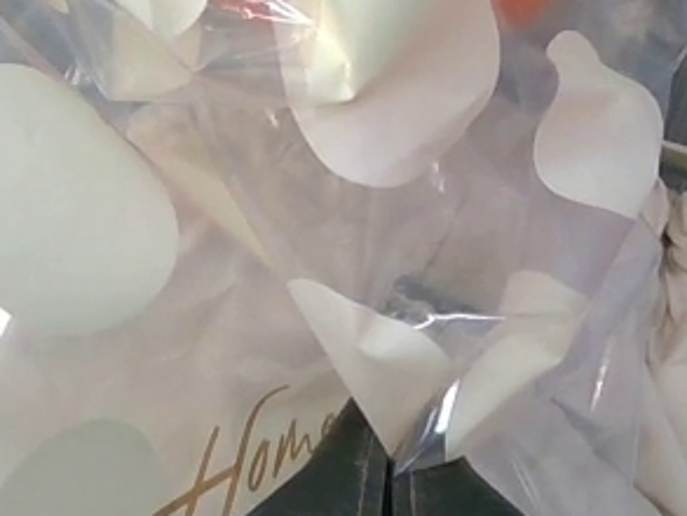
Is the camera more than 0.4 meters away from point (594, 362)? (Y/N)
N
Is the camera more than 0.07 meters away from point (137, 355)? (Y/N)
Y
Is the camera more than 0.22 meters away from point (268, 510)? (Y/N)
N
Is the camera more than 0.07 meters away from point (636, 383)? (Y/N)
Y
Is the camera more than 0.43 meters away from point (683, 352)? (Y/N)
N
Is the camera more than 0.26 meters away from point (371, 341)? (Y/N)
N
